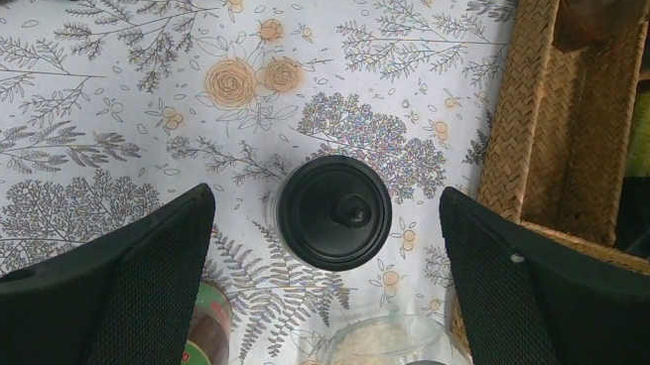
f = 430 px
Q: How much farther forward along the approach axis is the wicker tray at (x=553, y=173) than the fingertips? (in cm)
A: approx. 14.1 cm
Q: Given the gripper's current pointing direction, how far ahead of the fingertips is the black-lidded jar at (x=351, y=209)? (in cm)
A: approx. 1.8 cm
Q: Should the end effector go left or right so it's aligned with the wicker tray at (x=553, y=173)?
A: right
